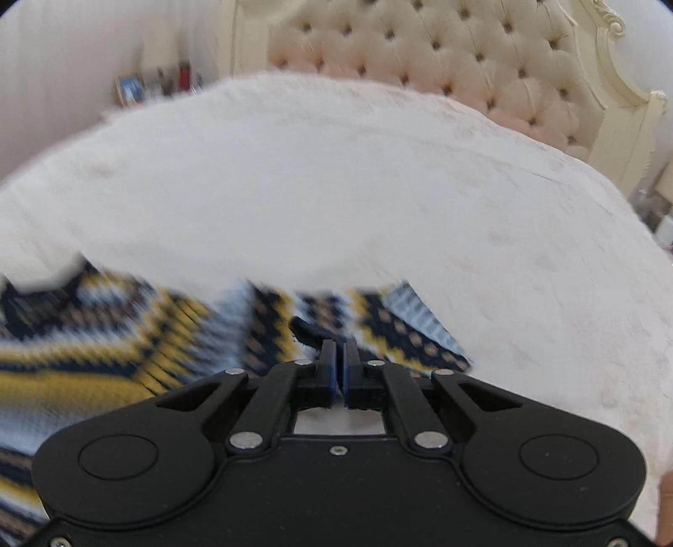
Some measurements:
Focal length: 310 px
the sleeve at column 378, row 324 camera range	28.5 centimetres
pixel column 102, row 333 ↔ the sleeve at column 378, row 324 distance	26.6 centimetres
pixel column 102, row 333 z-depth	23.0 centimetres
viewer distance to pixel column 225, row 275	30.9 centimetres
